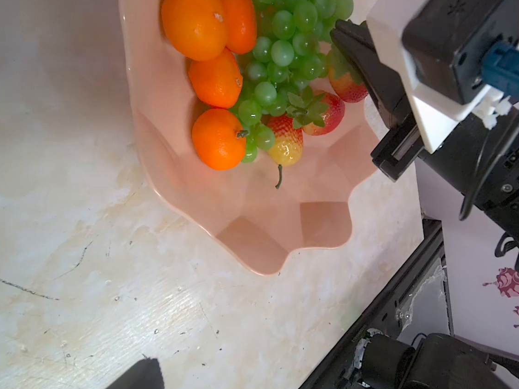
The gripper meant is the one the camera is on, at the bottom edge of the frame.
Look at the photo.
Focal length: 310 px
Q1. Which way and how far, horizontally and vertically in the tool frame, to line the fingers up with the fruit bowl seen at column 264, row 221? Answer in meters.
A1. 0.032 m to the left, 0.043 m down

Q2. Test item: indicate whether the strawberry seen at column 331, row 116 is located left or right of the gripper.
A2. Right

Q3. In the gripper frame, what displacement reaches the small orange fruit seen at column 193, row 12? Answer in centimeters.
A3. 6.4 cm to the left, 10.0 cm up, 14.9 cm forward

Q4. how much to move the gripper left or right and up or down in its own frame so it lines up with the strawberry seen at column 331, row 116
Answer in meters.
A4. 0.027 m to the right, 0.028 m up

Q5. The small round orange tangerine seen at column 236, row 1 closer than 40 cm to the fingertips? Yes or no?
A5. Yes

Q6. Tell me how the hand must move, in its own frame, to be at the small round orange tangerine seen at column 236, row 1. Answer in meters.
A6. 0.045 m to the left, 0.109 m up, 0.187 m forward

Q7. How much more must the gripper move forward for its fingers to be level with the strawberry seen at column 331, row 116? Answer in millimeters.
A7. 223 mm

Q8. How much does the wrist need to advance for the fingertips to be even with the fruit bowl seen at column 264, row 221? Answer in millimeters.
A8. 166 mm

